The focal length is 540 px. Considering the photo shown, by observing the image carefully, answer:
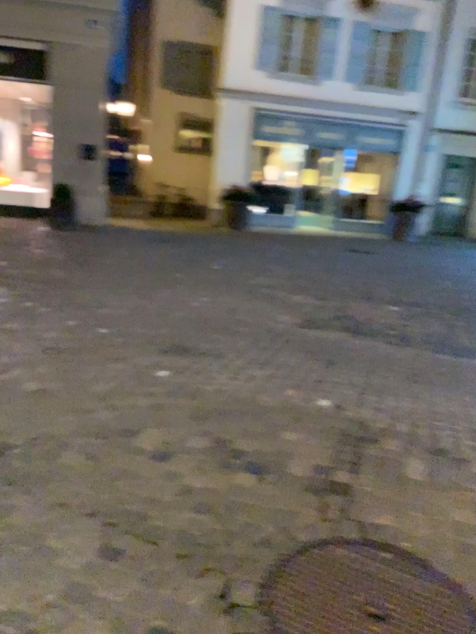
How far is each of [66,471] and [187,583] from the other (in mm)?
824

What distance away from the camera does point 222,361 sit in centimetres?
379

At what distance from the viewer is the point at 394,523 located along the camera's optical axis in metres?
2.19

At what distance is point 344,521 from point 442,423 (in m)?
1.21

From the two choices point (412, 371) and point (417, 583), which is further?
point (412, 371)

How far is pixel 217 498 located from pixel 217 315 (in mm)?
2758

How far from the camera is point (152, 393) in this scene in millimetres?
3163

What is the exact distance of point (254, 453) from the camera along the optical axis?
2611 millimetres

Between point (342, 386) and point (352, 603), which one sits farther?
point (342, 386)

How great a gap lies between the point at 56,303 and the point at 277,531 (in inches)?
130

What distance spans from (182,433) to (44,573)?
1064mm

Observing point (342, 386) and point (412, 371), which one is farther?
point (412, 371)

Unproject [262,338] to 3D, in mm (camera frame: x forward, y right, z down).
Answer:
(4371, 197, 175)

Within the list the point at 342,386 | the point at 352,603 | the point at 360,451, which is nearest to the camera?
the point at 352,603

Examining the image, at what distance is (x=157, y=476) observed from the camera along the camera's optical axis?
236 cm

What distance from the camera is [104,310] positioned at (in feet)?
15.3

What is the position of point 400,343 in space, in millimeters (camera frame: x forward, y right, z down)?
(4665, 1403, 230)

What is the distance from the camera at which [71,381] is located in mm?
3218

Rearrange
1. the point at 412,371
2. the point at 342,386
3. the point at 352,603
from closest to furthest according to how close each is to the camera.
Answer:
the point at 352,603 → the point at 342,386 → the point at 412,371

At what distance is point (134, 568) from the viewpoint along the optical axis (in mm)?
1823

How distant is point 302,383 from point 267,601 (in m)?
1.86

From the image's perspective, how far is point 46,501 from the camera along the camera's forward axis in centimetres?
213

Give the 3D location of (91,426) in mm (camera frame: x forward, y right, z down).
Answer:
(2729, -741, 553)
